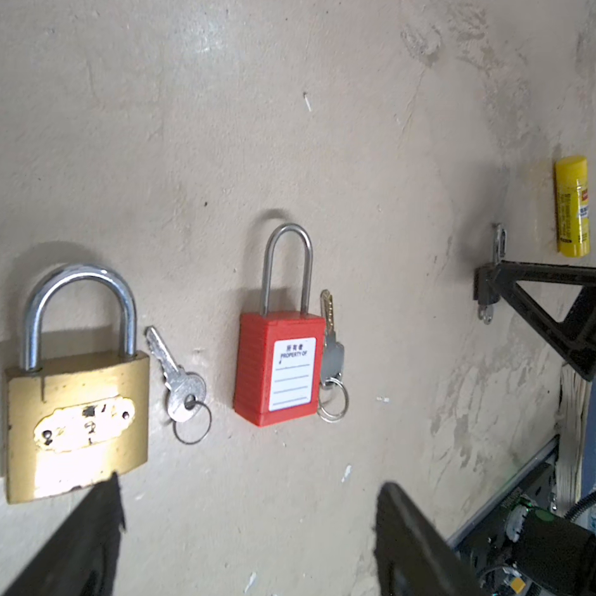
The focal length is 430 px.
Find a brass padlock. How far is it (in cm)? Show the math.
Location: (75, 418)
Edges: (7, 383), (148, 384)
Size in pixels = √((148 - 7)² + (384 - 383)²) = 141 px
Physical size ≈ 4.5 cm
Distance from the camera = focal length × physical size / size in pixels = 430 × 4.5 / 141 = 13.7 cm
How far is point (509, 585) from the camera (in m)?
0.427
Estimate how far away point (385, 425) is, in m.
0.285
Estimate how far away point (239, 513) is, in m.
0.212
